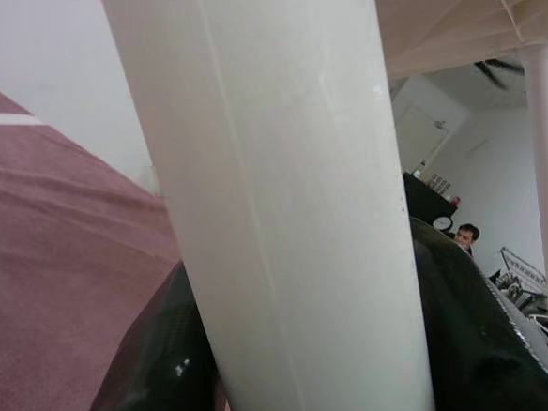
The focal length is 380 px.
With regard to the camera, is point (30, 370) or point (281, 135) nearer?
point (281, 135)

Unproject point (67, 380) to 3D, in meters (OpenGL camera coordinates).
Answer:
(-0.145, -0.123, -0.266)

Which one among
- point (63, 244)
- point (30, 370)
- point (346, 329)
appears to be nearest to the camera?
point (346, 329)

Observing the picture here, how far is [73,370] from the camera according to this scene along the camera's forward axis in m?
0.28

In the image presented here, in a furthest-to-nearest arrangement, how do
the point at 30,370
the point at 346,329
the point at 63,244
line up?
1. the point at 63,244
2. the point at 30,370
3. the point at 346,329

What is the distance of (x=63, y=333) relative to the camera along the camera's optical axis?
296mm

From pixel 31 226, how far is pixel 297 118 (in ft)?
1.32

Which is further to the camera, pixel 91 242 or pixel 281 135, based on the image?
pixel 91 242

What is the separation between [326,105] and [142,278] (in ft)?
1.30

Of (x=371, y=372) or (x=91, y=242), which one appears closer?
(x=371, y=372)

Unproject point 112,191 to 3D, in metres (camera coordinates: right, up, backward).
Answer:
(-0.229, 0.019, -0.543)

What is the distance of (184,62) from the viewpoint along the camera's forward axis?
0.199 ft

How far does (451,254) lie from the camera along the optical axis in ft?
0.21

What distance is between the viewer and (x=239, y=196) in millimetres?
61

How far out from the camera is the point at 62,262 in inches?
14.24

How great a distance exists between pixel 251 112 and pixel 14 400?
27.2 centimetres

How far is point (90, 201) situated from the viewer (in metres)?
0.49

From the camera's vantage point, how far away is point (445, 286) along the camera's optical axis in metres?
0.06

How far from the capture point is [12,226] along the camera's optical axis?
36.3 cm

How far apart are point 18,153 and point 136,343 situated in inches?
20.86

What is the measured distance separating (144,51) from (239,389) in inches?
2.25

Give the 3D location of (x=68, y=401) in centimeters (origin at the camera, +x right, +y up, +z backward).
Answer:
(-13.7, -13.1, -25.5)

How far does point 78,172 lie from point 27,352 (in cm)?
32.6
